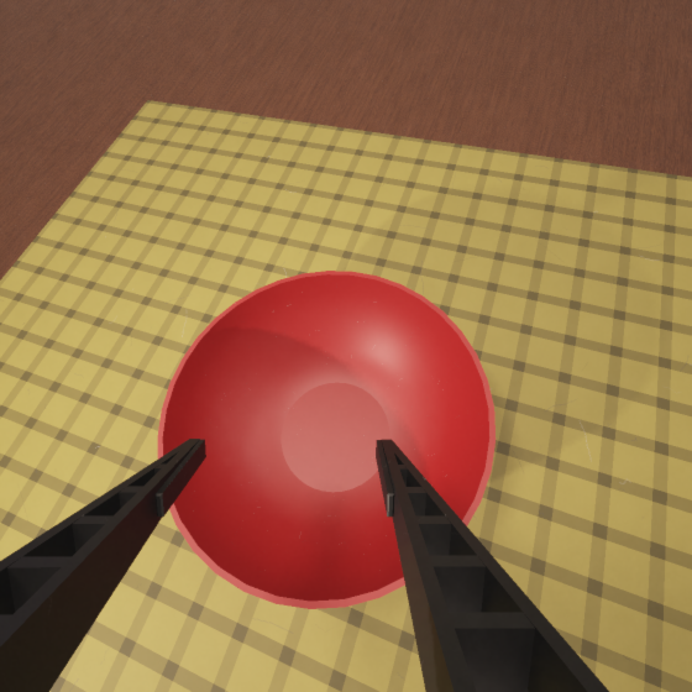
Question: Work out how far the gripper fingertips are from the bowl at [315, 430].
A. 19.8 cm B. 11.3 cm
Answer: B.

Question: In image terms, is pixel [328, 625] left of the end effector?
A. Yes B. No
Answer: B.

Question: How far ahead of the fingertips, along the approach axis, is pixel [328, 625]?
A. 3.0 cm B. 2.1 cm C. 4.3 cm
Answer: C.

Question: In order to align with pixel [383, 342], should the arm translate left or right?
A. right B. left
Answer: A.

Question: how much do i slide the jaws over and up or down so they're lined up on pixel [361, 586]
A. right by 3.0 cm, up by 7.5 cm B. left by 3.0 cm, down by 7.5 cm C. right by 3.0 cm, down by 7.5 cm D. left by 3.0 cm, up by 7.5 cm
Answer: C.

Question: Approach-axis distance from fingertips to pixel [383, 342], please.
A. 12.0 cm B. 5.1 cm C. 18.2 cm D. 7.8 cm
Answer: A.

Question: By how much should the gripper move forward to bring its tips level with pixel [361, 586]?
Answer: 1.1 cm

